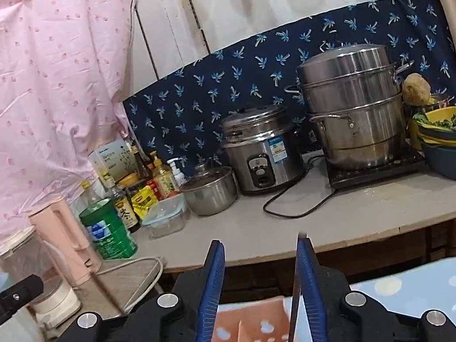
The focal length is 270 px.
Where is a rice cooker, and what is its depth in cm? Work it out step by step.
Pixel: (259, 142)
Edges: (228, 156), (296, 139)
Apparent size = √((296 - 228)² + (156 - 139)²) = 70 px
Physical size ≈ 22.7 cm
Distance from the camera = focal length × physical size / apparent size = 270 × 22.7 / 70 = 87.6 cm
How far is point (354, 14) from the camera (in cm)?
84.6
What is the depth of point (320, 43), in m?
0.915
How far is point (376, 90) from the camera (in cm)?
61.8
